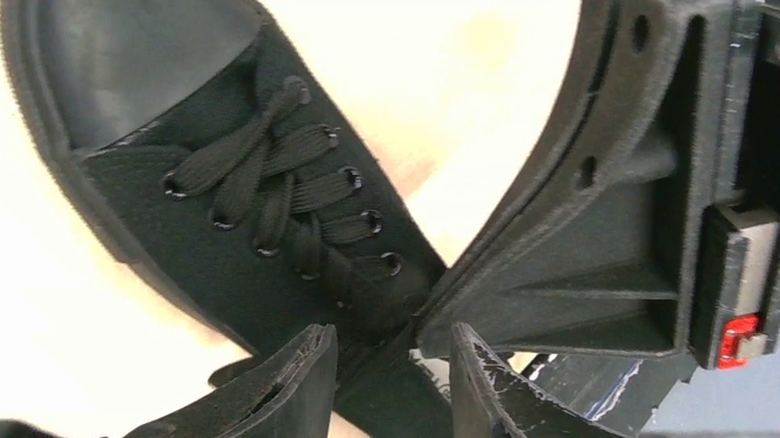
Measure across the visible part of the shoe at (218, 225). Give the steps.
Physical size ≈ 8.3 cm
Opposite edges: (145, 279), (352, 129)
Apparent size = √((352 − 145)² + (279 − 129)²) = 256 px
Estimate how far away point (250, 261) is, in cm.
16.4
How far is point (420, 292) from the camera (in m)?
0.180
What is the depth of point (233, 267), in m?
0.163
